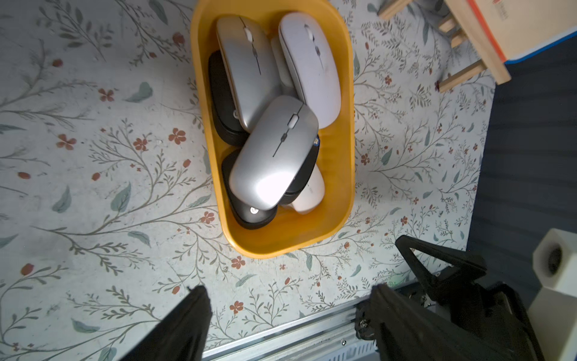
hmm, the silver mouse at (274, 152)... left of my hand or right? left
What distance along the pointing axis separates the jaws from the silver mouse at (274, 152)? approximately 10.9cm
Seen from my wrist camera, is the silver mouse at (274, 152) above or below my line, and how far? up: 2.8cm
